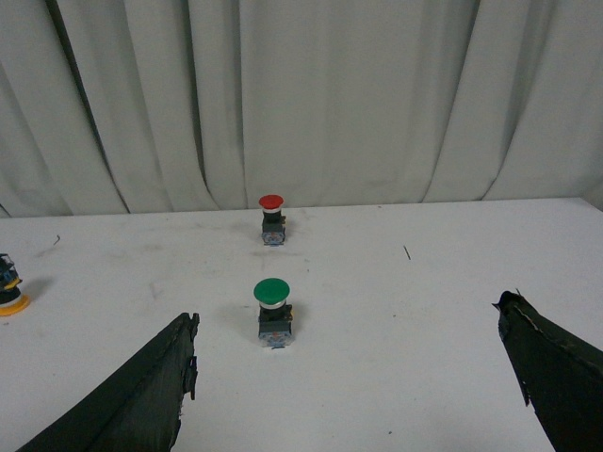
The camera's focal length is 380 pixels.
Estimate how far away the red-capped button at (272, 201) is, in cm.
58.6
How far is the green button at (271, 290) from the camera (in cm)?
41.5
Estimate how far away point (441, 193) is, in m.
0.71
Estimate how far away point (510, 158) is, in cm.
66.2
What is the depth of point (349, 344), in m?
0.43
